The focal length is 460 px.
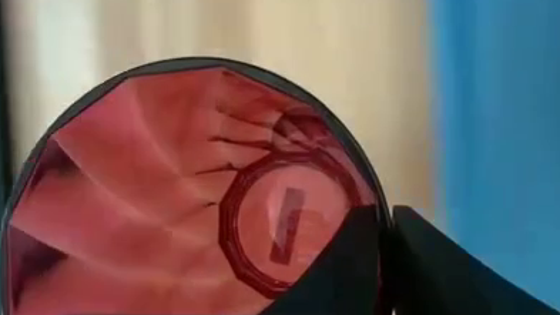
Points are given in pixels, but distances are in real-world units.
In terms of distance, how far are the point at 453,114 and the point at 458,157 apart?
26 millimetres

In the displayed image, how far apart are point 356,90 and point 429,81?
48 millimetres

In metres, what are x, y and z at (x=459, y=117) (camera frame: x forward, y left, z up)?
(0.266, -0.108, 0.024)

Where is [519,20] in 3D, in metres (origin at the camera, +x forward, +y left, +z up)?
(0.255, -0.141, 0.081)

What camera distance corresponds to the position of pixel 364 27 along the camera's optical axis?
29.2 centimetres

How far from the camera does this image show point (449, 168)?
10.56 inches

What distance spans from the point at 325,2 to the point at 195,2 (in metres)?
0.105

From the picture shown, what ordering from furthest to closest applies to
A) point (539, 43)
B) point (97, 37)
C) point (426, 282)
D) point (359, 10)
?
point (97, 37), point (359, 10), point (539, 43), point (426, 282)

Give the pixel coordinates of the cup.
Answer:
(183, 195)

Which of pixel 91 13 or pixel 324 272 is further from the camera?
pixel 91 13

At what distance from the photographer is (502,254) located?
0.880 feet

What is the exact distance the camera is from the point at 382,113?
0.289 metres

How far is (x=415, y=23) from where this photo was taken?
27.6cm

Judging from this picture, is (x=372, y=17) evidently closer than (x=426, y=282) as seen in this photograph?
No

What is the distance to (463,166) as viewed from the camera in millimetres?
267

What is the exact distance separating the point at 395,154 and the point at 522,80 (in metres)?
0.088

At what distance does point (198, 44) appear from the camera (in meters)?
0.354

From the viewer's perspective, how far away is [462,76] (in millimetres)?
266
